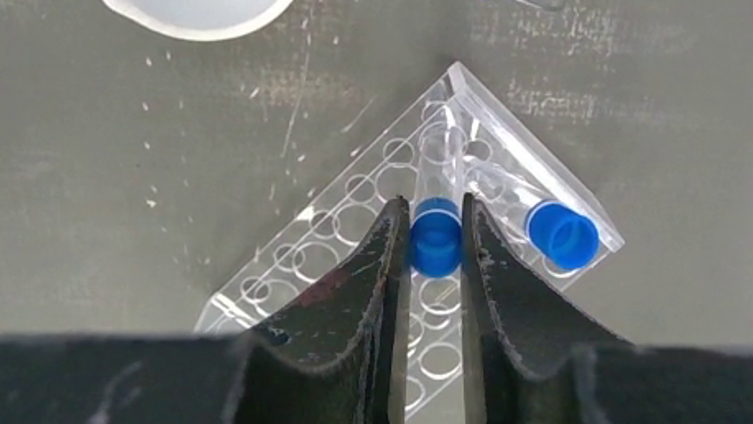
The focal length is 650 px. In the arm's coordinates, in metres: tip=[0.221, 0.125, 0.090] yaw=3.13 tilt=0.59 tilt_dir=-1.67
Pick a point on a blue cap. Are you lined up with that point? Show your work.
Blue cap: at (434, 229)
Going straight down, the gripper lands at: (439, 215)
Error right in the picture ≈ -0.002 m
Error up in the picture ≈ 0.002 m
Picture right, in the arm's axes = (cos(yaw), sin(yaw)) = (cos(3.13), sin(3.13)) = (-1.000, 0.012)
Picture up, in the arm's axes = (-sin(yaw), cos(yaw)) = (-0.012, -1.000)
Move = error right × picture right + error up × picture up = -0.002 × (-1.000, 0.012) + 0.002 × (-0.012, -1.000) = (0.002, -0.002) m
Target = tip + move = (0.221, 0.125) + (0.002, -0.002) = (0.223, 0.123) m
Length of the move = √(0.002² + (-0.002)²) = 0.003 m
Lined up (within 0.02 m)? 0.003 < 0.02, so yes
